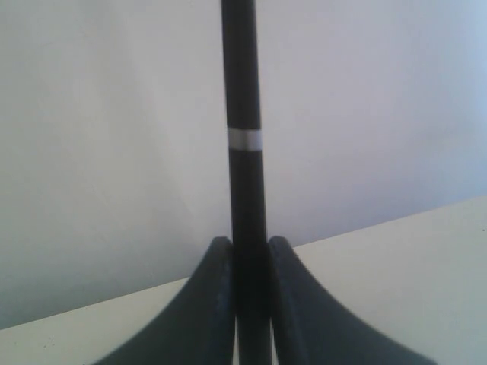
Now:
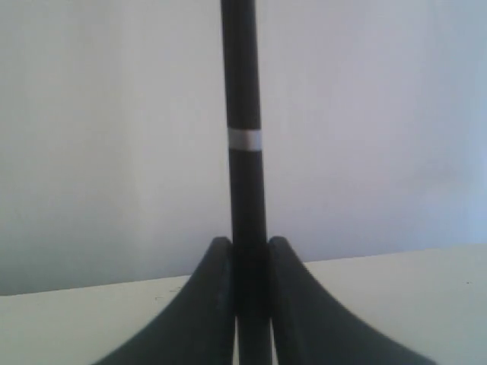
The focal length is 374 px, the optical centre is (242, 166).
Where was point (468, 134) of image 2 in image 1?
[464, 91]
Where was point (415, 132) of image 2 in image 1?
[411, 102]
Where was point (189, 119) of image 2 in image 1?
[206, 137]
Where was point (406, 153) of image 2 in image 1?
[408, 122]
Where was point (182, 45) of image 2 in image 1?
[184, 79]
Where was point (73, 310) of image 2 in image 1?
[149, 311]
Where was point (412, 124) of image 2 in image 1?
[405, 95]
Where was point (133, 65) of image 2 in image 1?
[151, 105]
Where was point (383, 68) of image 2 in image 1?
[364, 53]
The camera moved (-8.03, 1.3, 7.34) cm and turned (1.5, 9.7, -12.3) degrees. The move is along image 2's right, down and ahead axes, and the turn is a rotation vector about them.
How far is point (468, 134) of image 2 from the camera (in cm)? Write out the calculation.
Match in image 1: (464, 91)
Lens distortion: small
Without the rotation = (464, 91) rotated by (-1.5, -9.7, 12.3) degrees = (394, 145)
Disparity in x = 394 - 468 = -74 px
Pixels from centre = 394 - 242 = 152 px
Depth = (focal length * move right - pixels from centre * move ahead) / disparity = (374 * (-8.03) - 152 * 7.34) / (-74) = (-3003.22 - 1115.68) / (-74) = -4118.9 / (-74) = 55.7 cm
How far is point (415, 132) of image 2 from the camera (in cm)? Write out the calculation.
Match in image 1: (411, 102)
Lens distortion: small
Without the rotation = (411, 102) rotated by (-1.5, -9.7, 12.3) degrees = (347, 144)
Disparity in x = 347 - 415 = -68 px
Pixels from centre = 347 - 242 = 105 px
Depth = (focal length * move right - pixels from centre * move ahead) / disparity = (374 * (-8.03) - 105 * 7.34) / (-68) = (-3003.22 - 770.7) / (-68) = -3773.92 / (-68) = 55.5 cm
